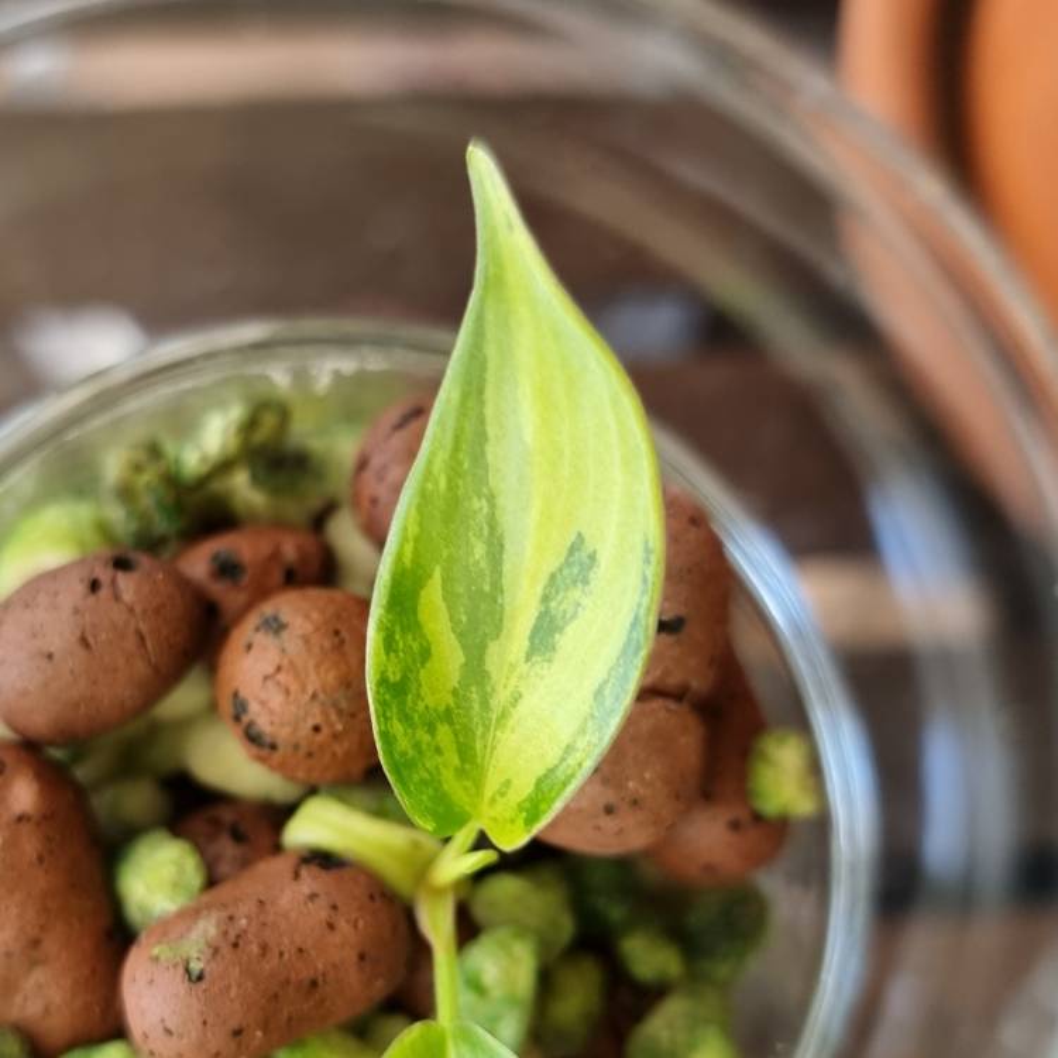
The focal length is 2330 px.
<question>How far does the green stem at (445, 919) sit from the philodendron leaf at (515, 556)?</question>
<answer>about 3.4 centimeters</answer>
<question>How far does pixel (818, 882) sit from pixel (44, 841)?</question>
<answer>about 7.4 centimeters</answer>
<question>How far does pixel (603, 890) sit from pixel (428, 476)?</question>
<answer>about 5.0 centimeters</answer>
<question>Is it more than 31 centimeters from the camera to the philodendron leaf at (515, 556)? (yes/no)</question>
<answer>no</answer>
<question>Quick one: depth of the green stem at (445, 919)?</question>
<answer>about 17.2 centimeters</answer>
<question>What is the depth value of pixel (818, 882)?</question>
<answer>about 21.0 centimeters</answer>
